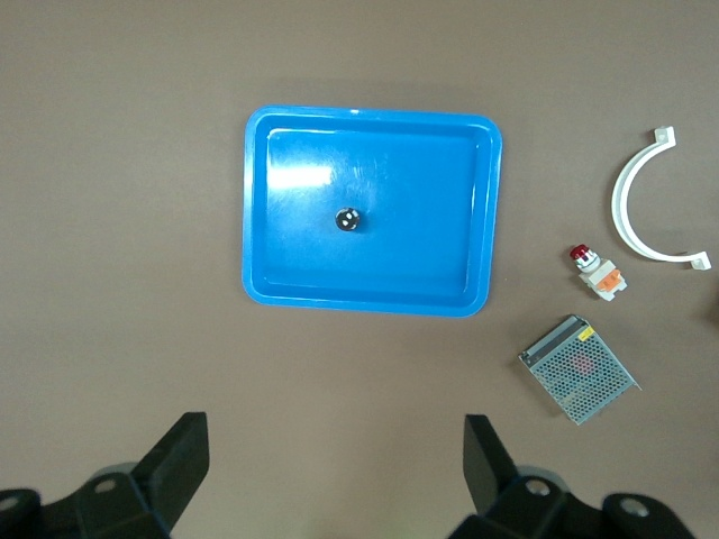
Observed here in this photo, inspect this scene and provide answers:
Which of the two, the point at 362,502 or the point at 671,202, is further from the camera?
the point at 362,502

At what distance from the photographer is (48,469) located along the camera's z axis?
2.211 feet

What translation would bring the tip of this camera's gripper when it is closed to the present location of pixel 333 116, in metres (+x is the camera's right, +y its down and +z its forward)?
(-0.028, -0.265, 0.393)

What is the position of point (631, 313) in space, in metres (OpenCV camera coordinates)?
(0.381, 0.056, 0.612)

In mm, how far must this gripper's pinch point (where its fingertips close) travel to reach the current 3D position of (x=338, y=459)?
540

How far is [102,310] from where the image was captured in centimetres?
63.5

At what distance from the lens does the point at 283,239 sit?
0.611 meters

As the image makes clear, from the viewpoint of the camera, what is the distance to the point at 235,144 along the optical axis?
596mm

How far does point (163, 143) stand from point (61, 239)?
0.208m

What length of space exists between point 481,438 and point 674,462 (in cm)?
70.3

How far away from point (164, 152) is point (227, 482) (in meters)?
0.500

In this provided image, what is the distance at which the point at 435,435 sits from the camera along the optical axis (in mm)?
647

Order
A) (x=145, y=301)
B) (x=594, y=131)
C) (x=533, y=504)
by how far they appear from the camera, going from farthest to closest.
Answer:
1. (x=145, y=301)
2. (x=594, y=131)
3. (x=533, y=504)

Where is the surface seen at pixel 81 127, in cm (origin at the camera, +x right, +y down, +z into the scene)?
(-39.1, -20.4, 59.9)

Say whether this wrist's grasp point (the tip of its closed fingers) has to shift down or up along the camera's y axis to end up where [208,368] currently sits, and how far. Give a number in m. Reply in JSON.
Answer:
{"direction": "down", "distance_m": 0.078}

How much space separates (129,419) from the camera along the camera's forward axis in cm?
65.8

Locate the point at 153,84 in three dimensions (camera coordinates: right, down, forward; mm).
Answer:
(-286, -258, 588)

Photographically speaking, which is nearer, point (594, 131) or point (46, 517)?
point (46, 517)

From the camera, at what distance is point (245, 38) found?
57.6 cm

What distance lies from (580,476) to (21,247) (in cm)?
89.0

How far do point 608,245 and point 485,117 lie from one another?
24.8 centimetres

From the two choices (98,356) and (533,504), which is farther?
(98,356)

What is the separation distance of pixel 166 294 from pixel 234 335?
0.113 meters

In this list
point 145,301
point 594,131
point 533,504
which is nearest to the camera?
point 533,504

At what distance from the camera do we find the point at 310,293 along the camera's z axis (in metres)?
0.606

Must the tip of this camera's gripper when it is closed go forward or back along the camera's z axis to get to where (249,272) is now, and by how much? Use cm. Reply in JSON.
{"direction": "forward", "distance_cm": 42.9}

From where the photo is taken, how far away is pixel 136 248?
0.621 meters
